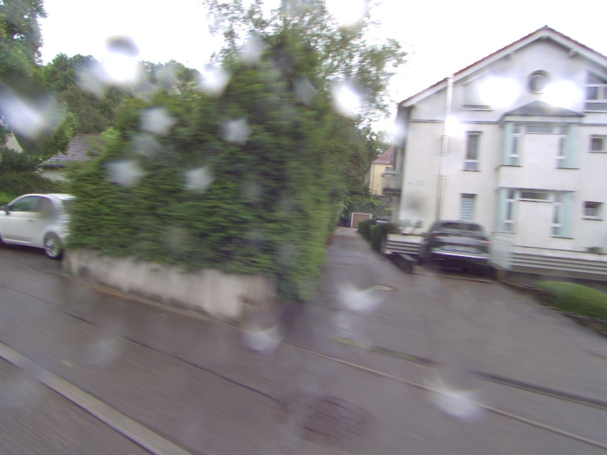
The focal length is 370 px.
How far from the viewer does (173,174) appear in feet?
19.2

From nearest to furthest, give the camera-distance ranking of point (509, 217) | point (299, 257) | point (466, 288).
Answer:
point (299, 257), point (466, 288), point (509, 217)

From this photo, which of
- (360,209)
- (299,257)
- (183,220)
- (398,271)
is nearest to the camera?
(183,220)

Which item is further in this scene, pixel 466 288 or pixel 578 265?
pixel 578 265

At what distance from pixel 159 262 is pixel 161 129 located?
6.40 feet

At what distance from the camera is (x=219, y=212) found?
5.58 meters

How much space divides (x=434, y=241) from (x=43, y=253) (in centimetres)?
1064

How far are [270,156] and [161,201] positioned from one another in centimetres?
211

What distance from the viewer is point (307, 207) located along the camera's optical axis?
653 centimetres

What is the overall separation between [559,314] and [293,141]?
6565 millimetres

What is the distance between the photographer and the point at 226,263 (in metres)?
5.46

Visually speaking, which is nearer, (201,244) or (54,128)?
(201,244)

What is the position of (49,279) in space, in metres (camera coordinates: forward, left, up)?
(6.79, 4.64, -0.91)

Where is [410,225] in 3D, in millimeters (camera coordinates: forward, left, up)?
(16020, -4568, 73)

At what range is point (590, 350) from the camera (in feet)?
20.6

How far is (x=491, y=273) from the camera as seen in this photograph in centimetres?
1140

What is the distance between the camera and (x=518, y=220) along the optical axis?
15548 millimetres

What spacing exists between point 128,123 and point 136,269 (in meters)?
2.66

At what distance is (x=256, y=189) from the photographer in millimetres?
5336

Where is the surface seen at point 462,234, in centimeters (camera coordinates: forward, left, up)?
(1079, -456, -18)

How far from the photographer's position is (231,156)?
5353mm

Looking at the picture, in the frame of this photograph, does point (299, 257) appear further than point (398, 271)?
No

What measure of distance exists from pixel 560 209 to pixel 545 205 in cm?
73
